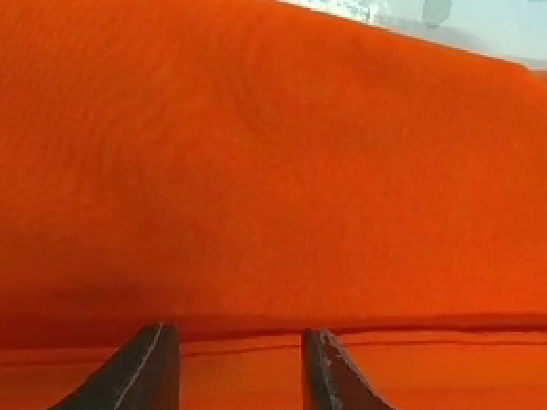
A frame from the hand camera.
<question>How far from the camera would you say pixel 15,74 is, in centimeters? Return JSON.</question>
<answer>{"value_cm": 16}</answer>
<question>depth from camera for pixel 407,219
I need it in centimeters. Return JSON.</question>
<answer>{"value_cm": 20}</answer>
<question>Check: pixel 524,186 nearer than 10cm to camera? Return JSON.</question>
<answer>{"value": false}</answer>
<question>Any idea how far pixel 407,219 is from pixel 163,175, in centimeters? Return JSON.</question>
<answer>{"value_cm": 6}</answer>
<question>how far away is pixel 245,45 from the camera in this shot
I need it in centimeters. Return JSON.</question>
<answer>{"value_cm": 18}</answer>
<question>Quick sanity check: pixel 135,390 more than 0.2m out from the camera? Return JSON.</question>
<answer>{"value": false}</answer>
